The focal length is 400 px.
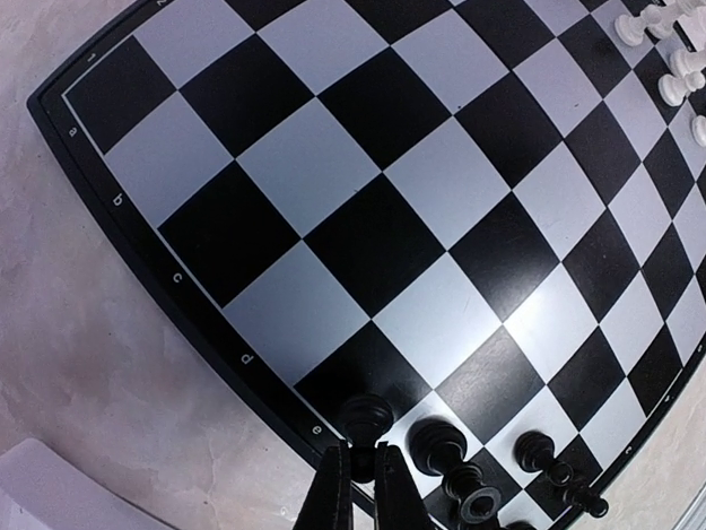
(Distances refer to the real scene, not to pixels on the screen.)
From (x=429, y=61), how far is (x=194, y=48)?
0.257 feet

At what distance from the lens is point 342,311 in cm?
11.8

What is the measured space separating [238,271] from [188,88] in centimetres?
6.1

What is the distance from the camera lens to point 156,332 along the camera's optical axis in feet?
0.415

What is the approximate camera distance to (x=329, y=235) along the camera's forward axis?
11.7cm

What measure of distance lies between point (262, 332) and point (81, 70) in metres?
0.111

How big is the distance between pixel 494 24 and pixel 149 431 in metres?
0.198

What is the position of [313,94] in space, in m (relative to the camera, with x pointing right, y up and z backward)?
(-0.012, 0.053, -0.116)

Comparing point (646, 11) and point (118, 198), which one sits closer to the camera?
point (118, 198)

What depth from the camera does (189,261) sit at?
0.112 meters

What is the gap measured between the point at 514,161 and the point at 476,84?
30 mm

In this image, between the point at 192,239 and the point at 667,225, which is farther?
the point at 667,225

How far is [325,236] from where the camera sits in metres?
0.117

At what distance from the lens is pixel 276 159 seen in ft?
0.377

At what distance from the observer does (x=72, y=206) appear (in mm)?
121

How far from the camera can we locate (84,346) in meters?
0.123

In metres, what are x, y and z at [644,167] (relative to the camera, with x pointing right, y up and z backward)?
(0.123, 0.041, -0.134)

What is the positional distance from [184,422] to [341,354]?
2.58 inches

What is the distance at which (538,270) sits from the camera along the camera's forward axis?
12.7 centimetres

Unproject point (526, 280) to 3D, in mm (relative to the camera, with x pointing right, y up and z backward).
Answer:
(59, -5, -126)
